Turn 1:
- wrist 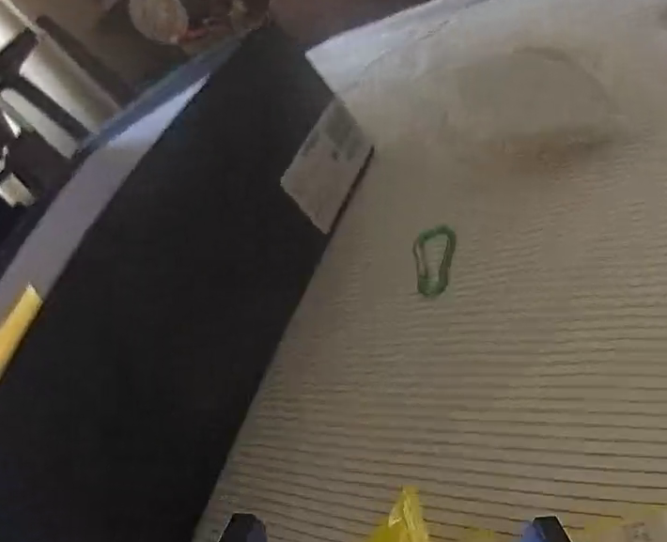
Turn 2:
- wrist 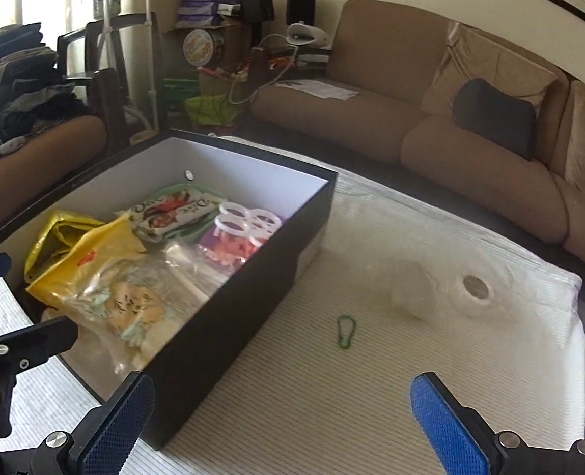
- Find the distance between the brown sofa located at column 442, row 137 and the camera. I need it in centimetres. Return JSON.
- {"value_cm": 97.6}
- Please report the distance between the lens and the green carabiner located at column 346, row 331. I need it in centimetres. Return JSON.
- {"value_cm": 33.4}
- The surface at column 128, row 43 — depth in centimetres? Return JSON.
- {"value_cm": 127.7}
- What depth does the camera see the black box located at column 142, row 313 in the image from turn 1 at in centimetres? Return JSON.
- {"value_cm": 24.8}
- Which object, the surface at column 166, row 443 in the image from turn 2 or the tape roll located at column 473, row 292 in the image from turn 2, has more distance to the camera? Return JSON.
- {"value": "tape roll located at column 473, row 292 in the image from turn 2"}
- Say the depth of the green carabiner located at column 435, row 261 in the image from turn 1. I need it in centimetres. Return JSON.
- {"value_cm": 27.9}
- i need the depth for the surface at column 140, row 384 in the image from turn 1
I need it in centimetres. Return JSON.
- {"value_cm": 24.3}
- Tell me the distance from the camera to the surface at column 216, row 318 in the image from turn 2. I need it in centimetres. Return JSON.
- {"value_cm": 21.9}
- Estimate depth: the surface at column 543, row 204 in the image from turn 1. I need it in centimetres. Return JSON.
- {"value_cm": 26.0}
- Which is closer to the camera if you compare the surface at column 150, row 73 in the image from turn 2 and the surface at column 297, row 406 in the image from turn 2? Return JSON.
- {"value": "surface at column 297, row 406 in the image from turn 2"}
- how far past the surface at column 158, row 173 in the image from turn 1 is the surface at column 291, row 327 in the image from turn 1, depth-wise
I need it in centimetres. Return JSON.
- {"value_cm": 5.1}
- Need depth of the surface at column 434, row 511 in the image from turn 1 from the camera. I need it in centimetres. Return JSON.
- {"value_cm": 18.8}
